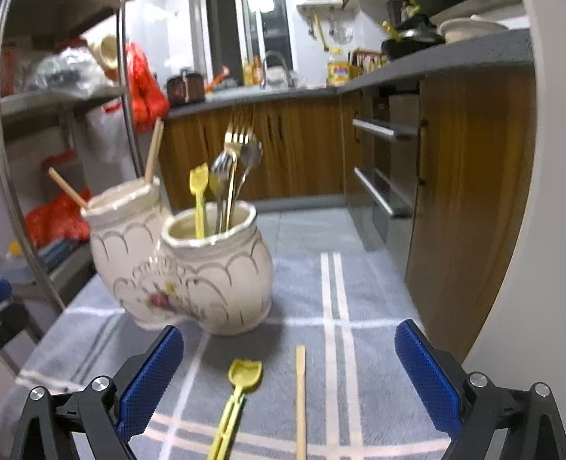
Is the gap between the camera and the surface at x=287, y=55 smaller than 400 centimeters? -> Yep.
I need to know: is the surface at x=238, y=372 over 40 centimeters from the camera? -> Nope.
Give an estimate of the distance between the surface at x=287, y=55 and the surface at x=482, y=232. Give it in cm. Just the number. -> 208.8
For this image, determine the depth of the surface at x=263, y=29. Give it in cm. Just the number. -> 176.0
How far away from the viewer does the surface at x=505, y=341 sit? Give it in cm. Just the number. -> 14.4
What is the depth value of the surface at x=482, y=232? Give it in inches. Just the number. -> 12.4
